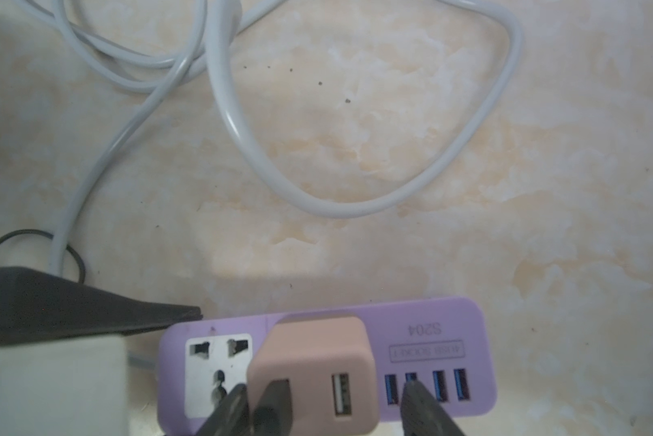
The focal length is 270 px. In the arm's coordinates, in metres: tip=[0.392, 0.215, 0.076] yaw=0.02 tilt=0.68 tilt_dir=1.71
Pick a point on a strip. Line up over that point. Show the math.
Strip: pixel (428, 350)
Going straight down, the gripper lands at: (330, 381)
Offset right in the picture ~ 0.039 m
Offset up in the picture ~ 0.006 m
Picture right, in the arm's axes = (cos(yaw), sin(yaw)) = (cos(0.02), sin(0.02)) = (1.000, 0.020)
Picture up, in the arm's axes = (-sin(yaw), cos(yaw)) = (-0.020, 1.000)
Move = offset right * picture right + offset up * picture up = 0.039 * (1.000, 0.020) + 0.006 * (-0.020, 1.000) = (0.039, 0.007) m
Target = tip + move = (0.392, 0.215) + (0.039, 0.007) = (0.431, 0.222) m
Distance to move = sqrt(0.039**2 + 0.007**2) = 0.040 m
Lined up to begin with (within 0.02 m)? 0.040 >= 0.02, so no
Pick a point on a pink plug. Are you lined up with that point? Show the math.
Pink plug: pixel (314, 350)
Going straight down, the gripper lands at: (330, 381)
Offset right in the picture ~ -0.003 m
Offset up in the picture ~ 0.013 m
Picture right, in the arm's axes = (cos(yaw), sin(yaw)) = (cos(0.02), sin(0.02)) = (1.000, 0.020)
Picture up, in the arm's axes = (-sin(yaw), cos(yaw)) = (-0.020, 1.000)
Move = offset right * picture right + offset up * picture up = -0.003 * (1.000, 0.020) + 0.013 * (-0.020, 1.000) = (-0.003, 0.013) m
Target = tip + move = (0.392, 0.215) + (-0.003, 0.013) = (0.389, 0.228) m
Distance to move = sqrt((-0.003)**2 + 0.013**2) = 0.013 m
Lined up (within 0.02 m)? 0.013 < 0.02, so yes
